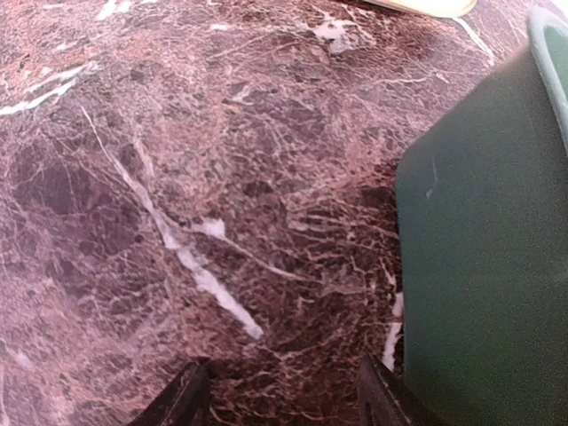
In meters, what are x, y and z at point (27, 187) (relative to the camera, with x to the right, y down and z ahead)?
(-0.103, -0.011, 0.096)

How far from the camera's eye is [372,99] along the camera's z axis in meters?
0.13

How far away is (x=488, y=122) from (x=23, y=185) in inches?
6.47

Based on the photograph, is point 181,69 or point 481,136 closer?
point 481,136

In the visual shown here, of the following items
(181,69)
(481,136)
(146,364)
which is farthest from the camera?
(181,69)

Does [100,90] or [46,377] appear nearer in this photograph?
[46,377]

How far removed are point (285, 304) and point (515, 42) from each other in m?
0.27

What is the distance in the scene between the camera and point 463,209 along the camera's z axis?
2.95 inches

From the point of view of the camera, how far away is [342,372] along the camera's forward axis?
10.4 cm

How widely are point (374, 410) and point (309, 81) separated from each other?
12.6 centimetres

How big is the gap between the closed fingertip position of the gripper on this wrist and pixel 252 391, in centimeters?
1.8

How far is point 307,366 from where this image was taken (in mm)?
102

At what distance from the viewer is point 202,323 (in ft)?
0.33

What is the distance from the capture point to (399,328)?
0.363 ft

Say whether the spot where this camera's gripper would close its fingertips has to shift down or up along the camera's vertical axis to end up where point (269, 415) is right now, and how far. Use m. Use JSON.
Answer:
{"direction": "down", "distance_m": 0.023}

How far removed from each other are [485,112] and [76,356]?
0.511 feet

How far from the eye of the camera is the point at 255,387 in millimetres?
98

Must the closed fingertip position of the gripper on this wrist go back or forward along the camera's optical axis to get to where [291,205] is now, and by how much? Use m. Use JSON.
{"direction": "forward", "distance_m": 0.022}

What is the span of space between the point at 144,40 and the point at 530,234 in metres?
0.16

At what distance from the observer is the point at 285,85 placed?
12.1cm

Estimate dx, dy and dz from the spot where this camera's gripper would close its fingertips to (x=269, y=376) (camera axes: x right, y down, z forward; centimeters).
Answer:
(-0.5, 0.7, 0.9)

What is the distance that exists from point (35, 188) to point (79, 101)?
0.135ft

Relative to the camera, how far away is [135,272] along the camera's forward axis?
3.89 inches

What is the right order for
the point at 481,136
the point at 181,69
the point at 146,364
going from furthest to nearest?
the point at 181,69, the point at 146,364, the point at 481,136

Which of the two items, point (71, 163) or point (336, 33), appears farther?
point (336, 33)

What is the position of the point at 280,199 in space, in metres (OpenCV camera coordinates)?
(0.002, -0.006, 0.112)

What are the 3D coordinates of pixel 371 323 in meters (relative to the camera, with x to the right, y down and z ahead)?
(0.037, 0.042, 0.109)
